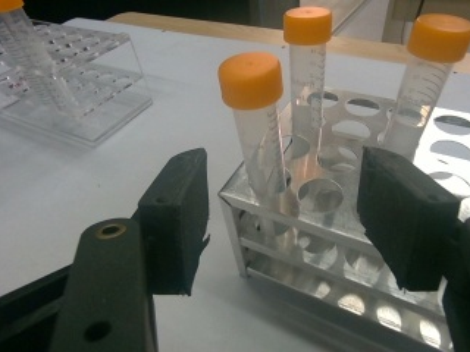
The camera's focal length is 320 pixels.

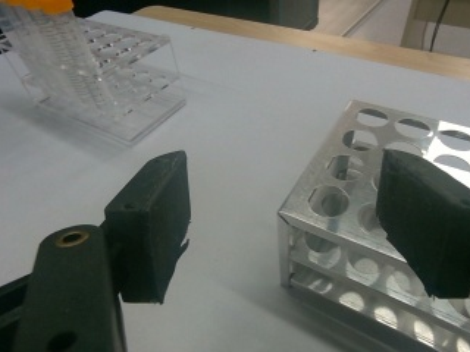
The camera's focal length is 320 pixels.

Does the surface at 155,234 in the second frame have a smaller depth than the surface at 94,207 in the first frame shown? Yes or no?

Yes

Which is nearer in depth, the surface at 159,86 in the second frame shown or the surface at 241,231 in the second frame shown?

surface at 241,231 in the second frame shown

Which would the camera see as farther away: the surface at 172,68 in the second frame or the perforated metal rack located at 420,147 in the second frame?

surface at 172,68 in the second frame

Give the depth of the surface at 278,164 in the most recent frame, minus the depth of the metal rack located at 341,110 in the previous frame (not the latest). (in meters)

0.095

